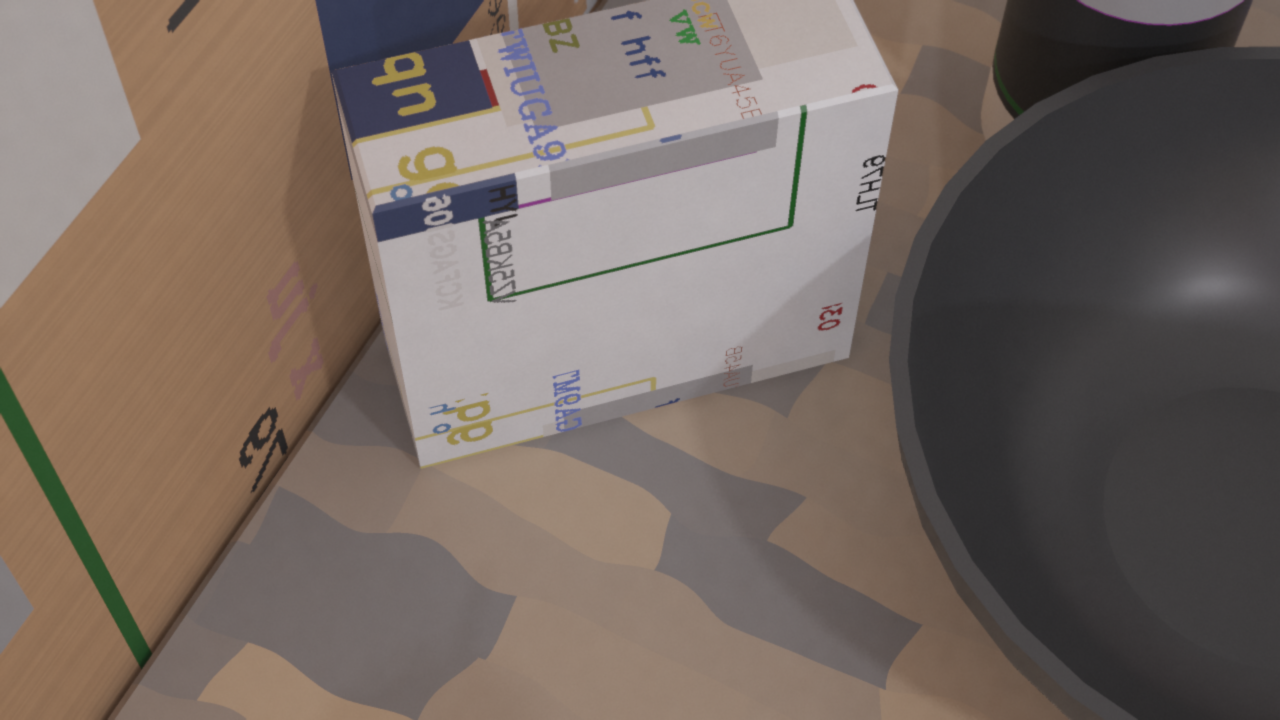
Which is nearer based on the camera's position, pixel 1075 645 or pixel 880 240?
pixel 1075 645

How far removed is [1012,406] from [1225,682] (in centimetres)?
6.1

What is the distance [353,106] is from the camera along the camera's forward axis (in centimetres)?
28.8

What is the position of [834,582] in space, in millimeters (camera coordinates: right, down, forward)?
(35, 40, 331)

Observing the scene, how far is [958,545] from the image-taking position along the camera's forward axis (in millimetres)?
279

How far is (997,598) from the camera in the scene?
0.901 ft

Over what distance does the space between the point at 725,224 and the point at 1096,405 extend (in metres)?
0.09

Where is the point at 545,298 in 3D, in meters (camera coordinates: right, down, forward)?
(-0.016, -0.010, 0.309)

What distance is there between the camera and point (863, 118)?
29.4cm

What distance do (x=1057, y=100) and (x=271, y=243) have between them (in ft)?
0.46

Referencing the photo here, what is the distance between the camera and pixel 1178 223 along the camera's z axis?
35.1cm

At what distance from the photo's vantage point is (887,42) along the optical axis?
40.2 centimetres

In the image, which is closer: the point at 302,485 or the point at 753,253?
the point at 753,253

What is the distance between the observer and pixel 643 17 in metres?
0.30

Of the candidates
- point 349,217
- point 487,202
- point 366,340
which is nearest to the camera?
point 487,202

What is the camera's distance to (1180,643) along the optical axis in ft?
1.05

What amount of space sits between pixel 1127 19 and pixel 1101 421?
2.90 inches
